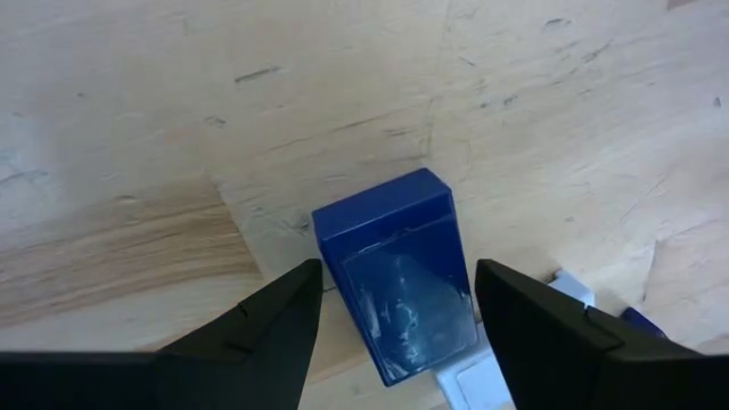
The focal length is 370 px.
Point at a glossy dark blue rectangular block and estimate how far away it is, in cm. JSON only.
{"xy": [399, 279], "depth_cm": 9.4}
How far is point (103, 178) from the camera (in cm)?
7.8
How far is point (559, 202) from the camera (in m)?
0.12
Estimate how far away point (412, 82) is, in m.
0.09
